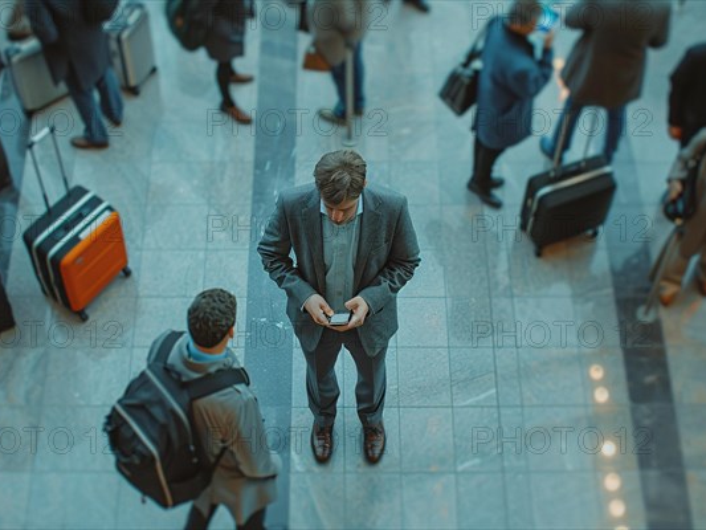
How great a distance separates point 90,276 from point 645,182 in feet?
12.3

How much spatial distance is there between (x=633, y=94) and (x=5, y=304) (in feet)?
13.4

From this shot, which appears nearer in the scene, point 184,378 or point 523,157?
point 184,378

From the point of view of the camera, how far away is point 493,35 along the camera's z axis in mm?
6502

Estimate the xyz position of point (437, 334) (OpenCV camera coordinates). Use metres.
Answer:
(0.42, 0.35, 5.45)

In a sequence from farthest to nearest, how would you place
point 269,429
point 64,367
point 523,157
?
point 523,157, point 64,367, point 269,429

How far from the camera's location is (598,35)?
6683mm

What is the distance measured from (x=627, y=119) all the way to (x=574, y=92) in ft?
3.26

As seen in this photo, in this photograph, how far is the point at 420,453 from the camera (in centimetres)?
597

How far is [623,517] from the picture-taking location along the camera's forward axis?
5945mm

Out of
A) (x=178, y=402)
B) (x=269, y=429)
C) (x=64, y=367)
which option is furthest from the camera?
(x=64, y=367)

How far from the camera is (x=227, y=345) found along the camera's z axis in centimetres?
455

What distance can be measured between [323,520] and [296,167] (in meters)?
1.87

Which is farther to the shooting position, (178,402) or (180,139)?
(180,139)

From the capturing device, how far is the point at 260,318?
509cm

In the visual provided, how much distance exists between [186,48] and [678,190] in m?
3.26

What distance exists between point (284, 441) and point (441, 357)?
92 cm

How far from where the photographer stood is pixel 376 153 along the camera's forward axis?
712 centimetres

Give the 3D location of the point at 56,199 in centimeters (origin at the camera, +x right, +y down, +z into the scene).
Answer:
(-196, -43, 720)

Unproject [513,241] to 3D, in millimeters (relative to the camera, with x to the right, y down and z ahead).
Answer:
(1029, -149, 7052)

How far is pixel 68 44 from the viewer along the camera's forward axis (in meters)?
6.90

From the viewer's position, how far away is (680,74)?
6.75 metres

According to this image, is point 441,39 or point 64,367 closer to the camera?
point 64,367
